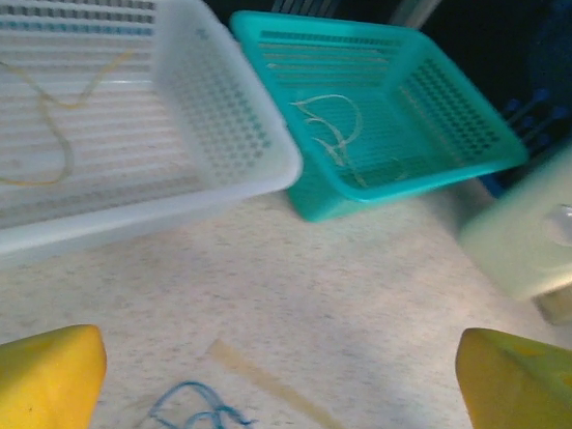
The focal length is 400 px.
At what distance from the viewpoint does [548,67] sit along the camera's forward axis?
1.965 ft

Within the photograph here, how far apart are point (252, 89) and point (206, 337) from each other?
0.223 metres

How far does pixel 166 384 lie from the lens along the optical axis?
11.97 inches

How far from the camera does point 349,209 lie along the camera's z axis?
1.438 feet

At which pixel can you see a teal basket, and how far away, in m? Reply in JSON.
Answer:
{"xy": [460, 109], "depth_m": 0.587}

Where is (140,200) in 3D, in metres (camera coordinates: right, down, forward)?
(-0.136, -0.013, 0.371)

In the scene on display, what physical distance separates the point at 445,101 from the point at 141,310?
512 mm

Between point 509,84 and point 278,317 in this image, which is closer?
point 278,317

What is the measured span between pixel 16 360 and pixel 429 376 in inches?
16.04

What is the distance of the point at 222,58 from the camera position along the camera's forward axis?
391 mm

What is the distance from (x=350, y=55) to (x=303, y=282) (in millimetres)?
346

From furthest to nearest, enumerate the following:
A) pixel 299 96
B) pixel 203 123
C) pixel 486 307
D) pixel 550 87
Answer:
pixel 550 87 > pixel 299 96 > pixel 486 307 > pixel 203 123

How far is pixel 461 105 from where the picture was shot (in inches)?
23.02

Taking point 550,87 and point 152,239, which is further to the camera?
point 550,87

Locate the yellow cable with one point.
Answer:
(59, 136)

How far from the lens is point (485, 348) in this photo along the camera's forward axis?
8.4 cm

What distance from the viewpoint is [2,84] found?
0.371m

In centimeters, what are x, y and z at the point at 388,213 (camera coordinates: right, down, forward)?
(12.8, -0.1, 51.3)

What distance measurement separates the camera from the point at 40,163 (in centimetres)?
35.0
